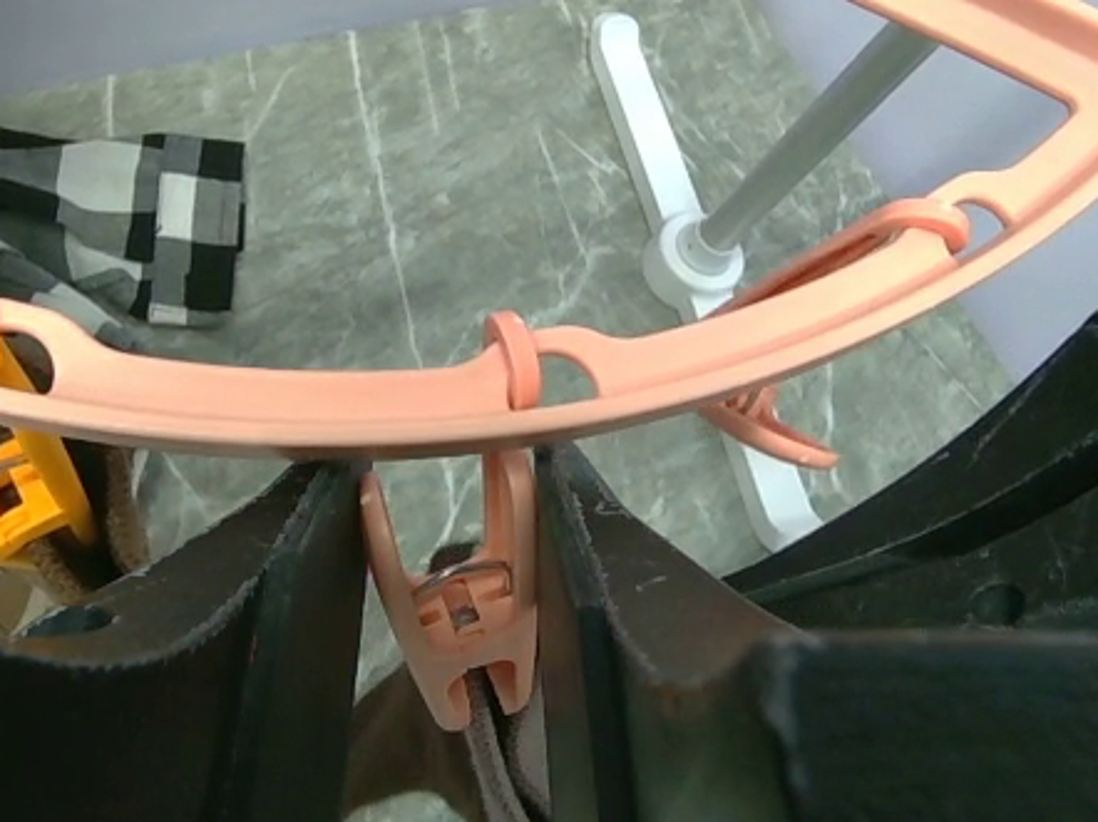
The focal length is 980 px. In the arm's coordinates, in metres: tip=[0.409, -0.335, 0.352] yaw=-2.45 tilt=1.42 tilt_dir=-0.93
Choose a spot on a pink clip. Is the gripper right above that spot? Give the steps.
Pink clip: at (465, 639)
Spot straight below the gripper: (457, 449)
Offset right in the image ≈ 0.005 m
Offset up in the image ≈ -0.026 m
Image right, in the arm's axes = (cos(yaw), sin(yaw)) = (cos(-2.45), sin(-2.45)) = (-0.770, -0.638)
Image up, in the arm's axes = (-sin(yaw), cos(yaw)) = (0.638, -0.770)
Move = offset right * image right + offset up * image up = 0.005 * (-0.770, -0.638) + (-0.026) * (0.638, -0.770) = (-0.020, 0.017) m
Target = tip + move = (0.409, -0.335) + (-0.020, 0.017) = (0.389, -0.318) m
Distance to move = sqrt((-0.020)^2 + 0.017^2) = 0.026 m
Lined up (within 0.02 m)? 0.026 >= 0.02, so no
